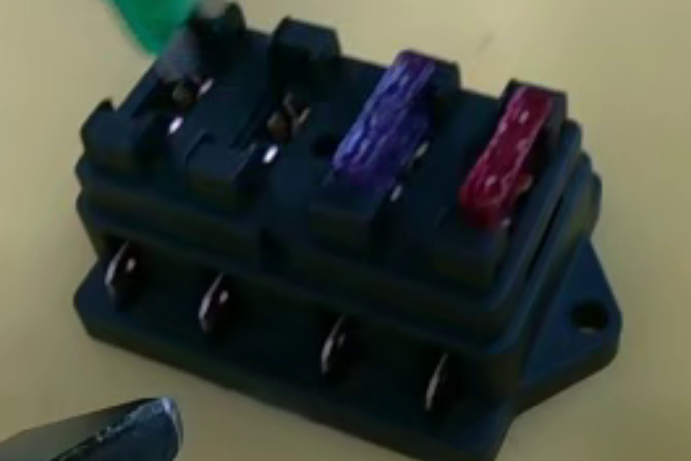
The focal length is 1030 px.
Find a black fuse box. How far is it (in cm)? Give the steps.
Location: (409, 326)
Edge pixels: (82, 159), (617, 315)
Size in the image = √((617 - 82)² + (315 - 159)²) = 557 px
True size ≈ 7.5 cm
Distance from the camera = focal length × true size / size in the image = 1030 × 7.5 / 557 = 13.9 cm
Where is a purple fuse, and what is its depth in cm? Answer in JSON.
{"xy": [391, 129], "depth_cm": 12.5}
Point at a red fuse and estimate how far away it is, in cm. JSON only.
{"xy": [496, 184], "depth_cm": 12.1}
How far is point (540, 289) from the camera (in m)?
0.134
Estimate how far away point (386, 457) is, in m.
0.143
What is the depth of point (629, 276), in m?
0.158
